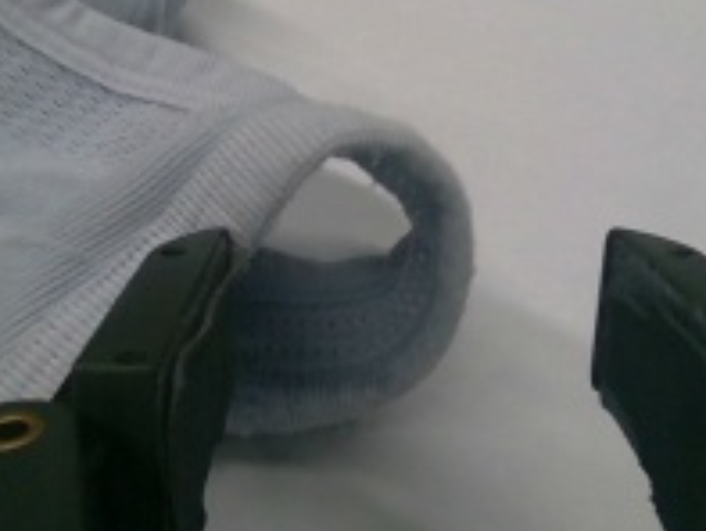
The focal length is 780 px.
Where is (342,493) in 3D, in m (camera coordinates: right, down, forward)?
(-0.002, 0.040, 0.140)

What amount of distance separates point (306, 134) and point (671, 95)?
0.136 metres

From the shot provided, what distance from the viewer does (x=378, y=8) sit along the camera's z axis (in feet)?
0.732

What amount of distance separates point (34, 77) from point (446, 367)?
4.06 inches

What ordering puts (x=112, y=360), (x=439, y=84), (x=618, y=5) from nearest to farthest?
(x=112, y=360), (x=439, y=84), (x=618, y=5)

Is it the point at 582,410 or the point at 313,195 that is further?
the point at 313,195

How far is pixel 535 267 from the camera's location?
0.171m

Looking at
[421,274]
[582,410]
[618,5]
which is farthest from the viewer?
[618,5]

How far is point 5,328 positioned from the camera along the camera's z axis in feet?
0.390

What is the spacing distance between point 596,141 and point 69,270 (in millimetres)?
132

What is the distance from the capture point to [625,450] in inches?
5.81

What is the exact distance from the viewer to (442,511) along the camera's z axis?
14.0cm

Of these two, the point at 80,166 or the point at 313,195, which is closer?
the point at 80,166

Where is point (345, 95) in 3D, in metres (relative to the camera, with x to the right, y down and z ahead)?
(-0.002, -0.044, 0.201)

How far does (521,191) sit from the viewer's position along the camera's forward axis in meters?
0.184

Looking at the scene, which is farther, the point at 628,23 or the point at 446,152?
the point at 628,23

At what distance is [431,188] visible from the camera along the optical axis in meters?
0.116

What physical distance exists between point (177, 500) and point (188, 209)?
0.052 meters

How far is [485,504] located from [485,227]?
6.3cm

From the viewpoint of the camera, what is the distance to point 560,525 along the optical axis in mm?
139

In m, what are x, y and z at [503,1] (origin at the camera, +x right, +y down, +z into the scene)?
(0.044, -0.078, 0.227)

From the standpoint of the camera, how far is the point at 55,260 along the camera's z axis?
12.5 cm
